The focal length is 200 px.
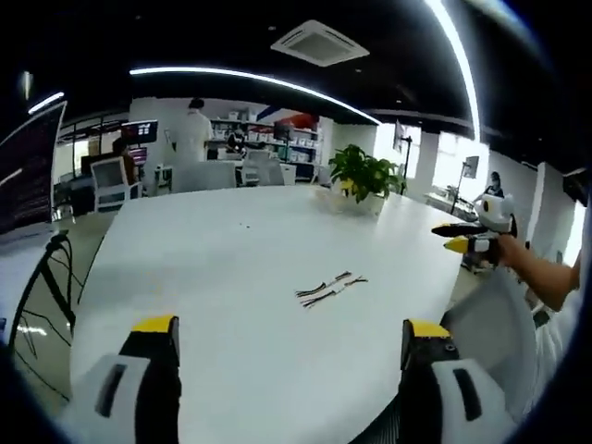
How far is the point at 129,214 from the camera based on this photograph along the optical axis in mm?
626

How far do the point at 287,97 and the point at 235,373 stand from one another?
597.6 centimetres

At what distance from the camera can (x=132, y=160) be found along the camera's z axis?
5.573 feet

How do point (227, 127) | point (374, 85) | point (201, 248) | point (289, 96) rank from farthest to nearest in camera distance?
point (227, 127)
point (289, 96)
point (374, 85)
point (201, 248)

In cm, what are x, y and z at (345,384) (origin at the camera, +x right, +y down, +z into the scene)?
(6.7, 20.4, 19.1)

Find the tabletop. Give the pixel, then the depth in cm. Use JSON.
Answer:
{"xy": [231, 268], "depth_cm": 41.3}

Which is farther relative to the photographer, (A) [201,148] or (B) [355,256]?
(A) [201,148]

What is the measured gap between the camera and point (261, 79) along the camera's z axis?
3355 millimetres

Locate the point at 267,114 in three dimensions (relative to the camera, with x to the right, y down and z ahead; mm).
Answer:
(-813, -3490, 5151)

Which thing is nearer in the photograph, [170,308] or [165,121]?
[170,308]

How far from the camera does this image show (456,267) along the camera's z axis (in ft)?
1.628

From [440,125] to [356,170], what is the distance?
507.1cm

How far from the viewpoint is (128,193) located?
1503 mm

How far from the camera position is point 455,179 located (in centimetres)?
348.8

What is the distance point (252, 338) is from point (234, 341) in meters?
0.029

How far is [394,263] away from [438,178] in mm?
4964

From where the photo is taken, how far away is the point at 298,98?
4692mm

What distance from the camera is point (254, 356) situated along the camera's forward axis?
8.86 inches
